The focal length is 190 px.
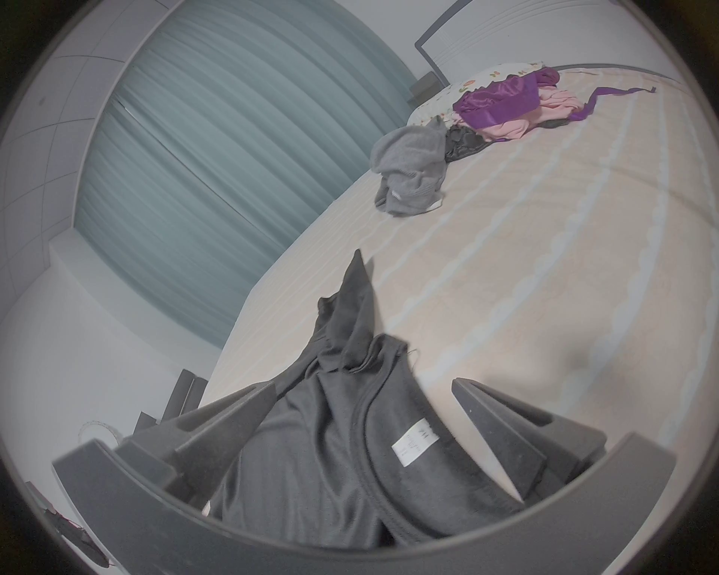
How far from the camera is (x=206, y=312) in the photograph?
5.807 ft

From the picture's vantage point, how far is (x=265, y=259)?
1.57 metres

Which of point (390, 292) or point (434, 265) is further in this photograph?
point (390, 292)

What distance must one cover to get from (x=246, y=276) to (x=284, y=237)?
532mm

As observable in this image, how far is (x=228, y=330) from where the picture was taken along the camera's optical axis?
6.410 ft

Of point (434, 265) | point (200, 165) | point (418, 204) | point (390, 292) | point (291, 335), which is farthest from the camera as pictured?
point (200, 165)

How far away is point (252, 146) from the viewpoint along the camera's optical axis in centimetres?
108.0

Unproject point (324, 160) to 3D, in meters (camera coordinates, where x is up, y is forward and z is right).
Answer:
(0.912, 1.231, -0.243)

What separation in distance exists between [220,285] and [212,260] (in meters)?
0.27

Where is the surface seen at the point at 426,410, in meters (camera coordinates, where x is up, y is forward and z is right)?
(-0.091, 0.125, 0.050)

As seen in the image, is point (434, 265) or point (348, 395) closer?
point (348, 395)

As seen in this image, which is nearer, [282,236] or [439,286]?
[439,286]

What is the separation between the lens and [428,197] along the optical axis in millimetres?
275

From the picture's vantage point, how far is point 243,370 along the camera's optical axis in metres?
0.44

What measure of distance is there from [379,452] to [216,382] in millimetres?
769

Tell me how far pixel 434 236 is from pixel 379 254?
0.331 feet

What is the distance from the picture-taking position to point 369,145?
3.980 feet

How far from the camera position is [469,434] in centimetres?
9.6

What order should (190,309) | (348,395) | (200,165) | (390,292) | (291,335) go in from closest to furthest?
(348,395) → (390,292) → (291,335) → (200,165) → (190,309)

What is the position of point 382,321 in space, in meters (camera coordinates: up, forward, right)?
(-0.038, 0.217, 0.027)

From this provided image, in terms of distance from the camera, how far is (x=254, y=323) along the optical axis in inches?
25.18

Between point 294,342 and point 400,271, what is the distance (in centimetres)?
22.8

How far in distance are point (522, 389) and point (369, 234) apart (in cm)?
35.9
